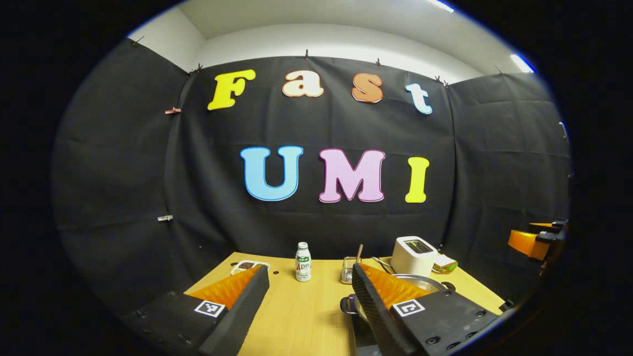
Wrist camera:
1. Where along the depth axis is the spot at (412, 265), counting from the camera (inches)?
20in.
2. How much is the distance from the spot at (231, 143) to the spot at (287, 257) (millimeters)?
783mm.
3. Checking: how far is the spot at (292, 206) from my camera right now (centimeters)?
90cm.
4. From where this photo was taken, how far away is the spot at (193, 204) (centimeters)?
84cm.
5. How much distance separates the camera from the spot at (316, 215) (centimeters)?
90cm.
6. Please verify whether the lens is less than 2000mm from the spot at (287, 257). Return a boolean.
True
